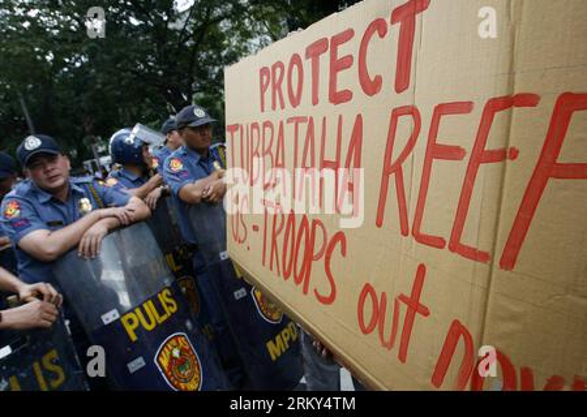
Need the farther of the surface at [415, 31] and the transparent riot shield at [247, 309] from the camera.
the transparent riot shield at [247, 309]

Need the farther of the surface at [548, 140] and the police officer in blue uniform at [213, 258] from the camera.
the police officer in blue uniform at [213, 258]

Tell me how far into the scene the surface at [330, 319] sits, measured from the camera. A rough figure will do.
about 1.3m

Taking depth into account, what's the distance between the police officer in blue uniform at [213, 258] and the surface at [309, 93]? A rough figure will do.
about 1.0m

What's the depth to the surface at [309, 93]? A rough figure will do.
about 1.3m

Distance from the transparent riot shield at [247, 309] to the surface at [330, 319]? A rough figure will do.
about 0.9m

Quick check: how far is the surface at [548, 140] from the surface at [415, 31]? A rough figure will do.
about 0.3m

